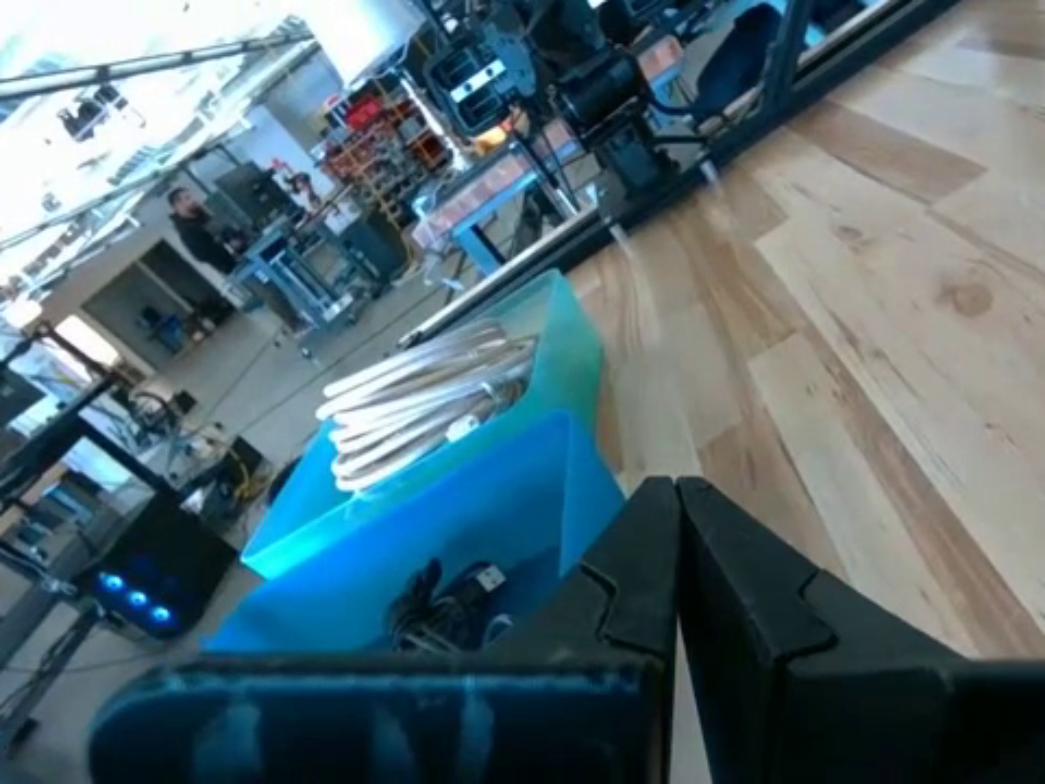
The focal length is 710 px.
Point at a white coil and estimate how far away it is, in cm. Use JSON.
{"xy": [453, 380], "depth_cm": 45.6}
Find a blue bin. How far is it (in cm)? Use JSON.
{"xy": [521, 508], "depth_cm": 38.6}
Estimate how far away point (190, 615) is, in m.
3.148
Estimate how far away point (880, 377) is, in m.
0.341
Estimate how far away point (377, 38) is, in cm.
196.3
